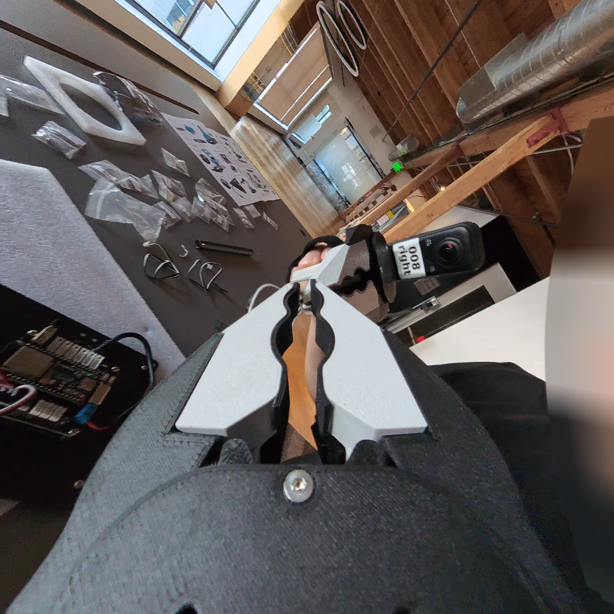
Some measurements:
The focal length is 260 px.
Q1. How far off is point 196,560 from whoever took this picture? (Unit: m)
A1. About 0.041 m from the camera.

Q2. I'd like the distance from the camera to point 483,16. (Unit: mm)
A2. I'd say 2787 mm.

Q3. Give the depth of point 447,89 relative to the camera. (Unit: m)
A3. The depth is 3.984 m.

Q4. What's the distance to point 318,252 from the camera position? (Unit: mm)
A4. 225 mm or so.

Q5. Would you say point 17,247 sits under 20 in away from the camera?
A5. Yes.

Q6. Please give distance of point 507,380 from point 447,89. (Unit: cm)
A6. ~538.8 cm

